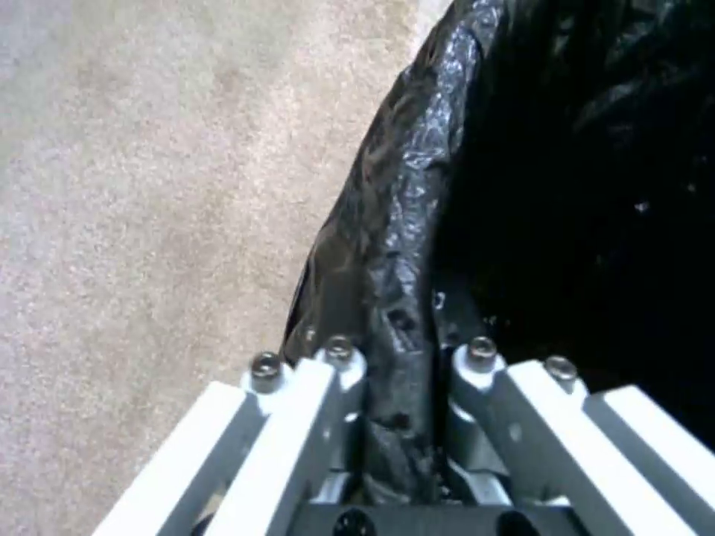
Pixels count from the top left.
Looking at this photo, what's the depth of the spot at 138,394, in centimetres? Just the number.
37.1
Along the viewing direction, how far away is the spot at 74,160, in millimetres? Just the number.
414
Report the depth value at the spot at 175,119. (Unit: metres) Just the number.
0.449
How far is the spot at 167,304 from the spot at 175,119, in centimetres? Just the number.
17.9
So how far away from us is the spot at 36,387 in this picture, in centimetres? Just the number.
35.3
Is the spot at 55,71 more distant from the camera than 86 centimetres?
no
